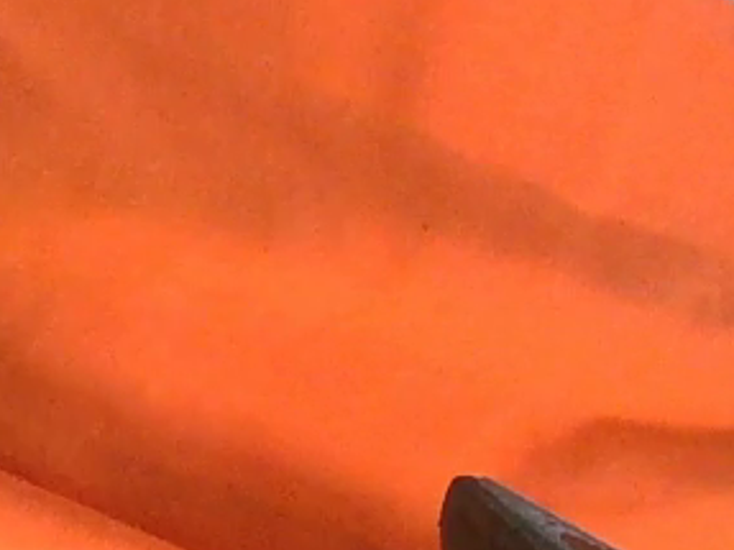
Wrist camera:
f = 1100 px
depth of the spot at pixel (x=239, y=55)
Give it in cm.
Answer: Approx. 17 centimeters
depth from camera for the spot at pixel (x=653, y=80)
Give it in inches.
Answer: Approx. 9 inches
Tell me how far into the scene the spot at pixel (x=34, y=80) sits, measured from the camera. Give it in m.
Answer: Approx. 0.15 meters
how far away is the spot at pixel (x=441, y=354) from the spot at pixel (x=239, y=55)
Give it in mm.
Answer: Approx. 65 millimeters
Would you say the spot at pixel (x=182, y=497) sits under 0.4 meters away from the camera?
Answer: Yes
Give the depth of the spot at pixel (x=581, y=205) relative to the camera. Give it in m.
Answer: Approx. 0.22 meters
